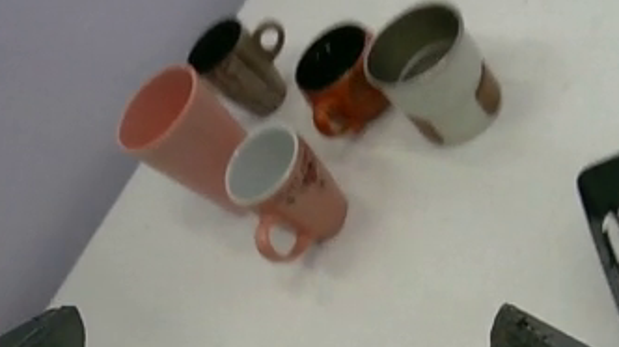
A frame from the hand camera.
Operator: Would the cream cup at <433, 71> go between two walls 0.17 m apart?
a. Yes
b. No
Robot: a. Yes
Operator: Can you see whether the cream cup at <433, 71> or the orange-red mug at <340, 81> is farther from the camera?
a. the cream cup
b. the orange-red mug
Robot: b. the orange-red mug
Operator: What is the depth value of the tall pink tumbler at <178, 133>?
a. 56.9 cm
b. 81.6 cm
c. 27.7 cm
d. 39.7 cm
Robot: a. 56.9 cm
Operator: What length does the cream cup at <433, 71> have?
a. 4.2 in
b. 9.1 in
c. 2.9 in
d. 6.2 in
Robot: a. 4.2 in
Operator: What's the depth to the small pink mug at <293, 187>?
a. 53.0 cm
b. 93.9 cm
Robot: a. 53.0 cm
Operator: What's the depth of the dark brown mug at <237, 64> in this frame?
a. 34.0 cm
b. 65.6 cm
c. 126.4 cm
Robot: b. 65.6 cm
